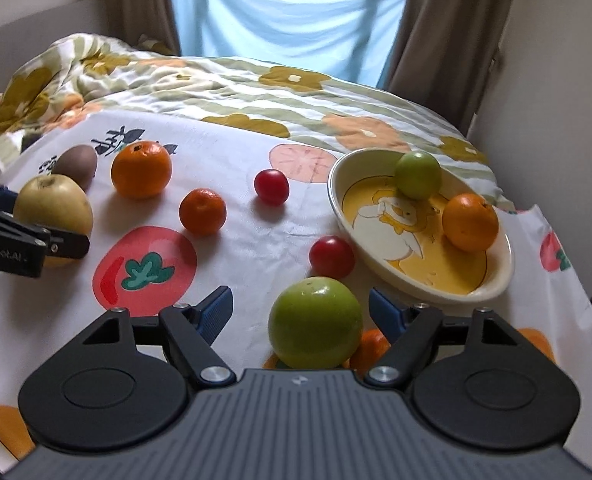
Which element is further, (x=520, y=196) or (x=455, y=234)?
(x=520, y=196)

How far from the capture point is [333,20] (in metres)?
1.167

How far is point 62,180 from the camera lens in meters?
0.155

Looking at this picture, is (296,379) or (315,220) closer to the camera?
(296,379)

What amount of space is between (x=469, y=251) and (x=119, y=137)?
0.414 m

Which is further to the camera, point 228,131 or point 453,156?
point 453,156

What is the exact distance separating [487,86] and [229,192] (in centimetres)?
145.3

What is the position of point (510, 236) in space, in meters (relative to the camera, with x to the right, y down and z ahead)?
(0.280, 0.000, 0.298)

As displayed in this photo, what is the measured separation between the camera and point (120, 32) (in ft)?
3.734

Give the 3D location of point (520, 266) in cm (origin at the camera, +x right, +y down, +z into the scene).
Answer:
(26.5, 3.5, 26.3)

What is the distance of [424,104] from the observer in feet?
4.141

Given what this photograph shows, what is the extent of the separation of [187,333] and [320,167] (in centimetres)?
26.8

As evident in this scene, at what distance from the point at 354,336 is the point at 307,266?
3.84 inches

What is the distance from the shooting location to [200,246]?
213 millimetres

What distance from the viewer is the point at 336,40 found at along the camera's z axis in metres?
1.243

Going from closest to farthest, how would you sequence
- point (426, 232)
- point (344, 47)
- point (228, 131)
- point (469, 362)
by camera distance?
point (469, 362) → point (426, 232) → point (228, 131) → point (344, 47)

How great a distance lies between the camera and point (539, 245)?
28.2 centimetres

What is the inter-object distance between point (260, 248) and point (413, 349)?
0.166 meters

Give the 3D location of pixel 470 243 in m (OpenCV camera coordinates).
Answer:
(0.160, 0.005, 0.228)

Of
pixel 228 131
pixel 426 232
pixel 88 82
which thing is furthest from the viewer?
pixel 88 82

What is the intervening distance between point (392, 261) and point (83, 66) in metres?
1.287

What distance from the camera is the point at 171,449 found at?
3.5 cm

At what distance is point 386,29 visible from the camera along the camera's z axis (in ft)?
3.776
